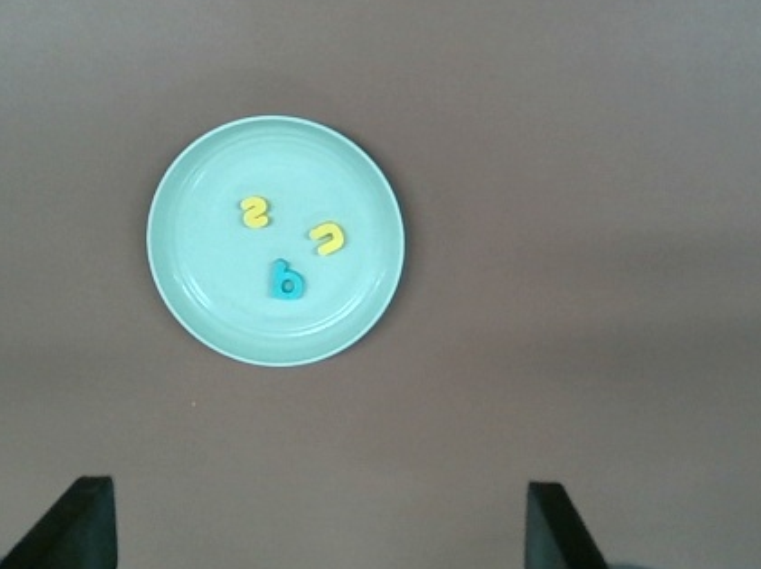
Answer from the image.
Measured at the fingertips, my distance to the blue plate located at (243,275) is 41.2cm.
